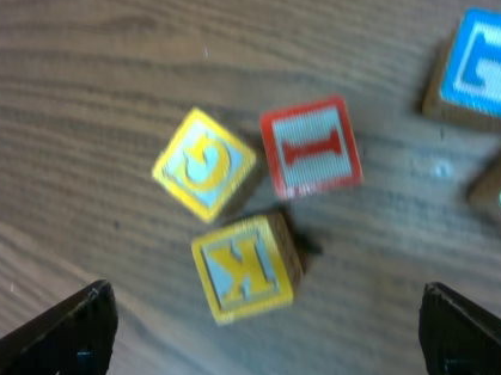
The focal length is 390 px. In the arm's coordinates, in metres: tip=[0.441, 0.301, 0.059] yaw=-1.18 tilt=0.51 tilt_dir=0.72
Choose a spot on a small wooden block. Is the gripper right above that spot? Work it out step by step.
Small wooden block: at (246, 257)
Going straight down, the gripper lands at: (284, 271)
Gap right in the image ≈ -0.012 m
Gap up in the image ≈ 0.004 m
Image right, in the arm's axes = (cos(yaw), sin(yaw)) = (cos(-1.18), sin(-1.18)) = (0.381, -0.925)
Image up, in the arm's axes = (-sin(yaw), cos(yaw)) = (0.925, 0.381)
Move = gap right × image right + gap up × image up = -0.012 × (0.381, -0.925) + 0.004 × (0.925, 0.381) = (-0.001, 0.013) m
Goal = tip + move = (0.441, 0.301) + (-0.001, 0.013) = (0.440, 0.314) m
Distance to move = √((-0.001)² + 0.013²) = 0.013 m
Lined up (within 0.02 m)? 0.013 < 0.02, so yes
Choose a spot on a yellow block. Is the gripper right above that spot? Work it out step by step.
Yellow block: at (206, 161)
Going straight down, the gripper lands at: (284, 271)
Gap right in the image ≈ -0.028 m
Gap up in the image ≈ 0.037 m
Image right, in the arm's axes = (cos(yaw), sin(yaw)) = (cos(-1.18), sin(-1.18)) = (0.381, -0.925)
Image up, in the arm's axes = (-sin(yaw), cos(yaw)) = (0.925, 0.381)
Move = gap right × image right + gap up × image up = -0.028 × (0.381, -0.925) + 0.037 × (0.925, 0.381) = (0.024, 0.040) m
Goal = tip + move = (0.441, 0.301) + (0.024, 0.040) = (0.465, 0.341) m
Distance to move = √(0.024² + 0.040²) = 0.047 m
Lined up (within 0.02 m)? 0.047 ≥ 0.02, so no
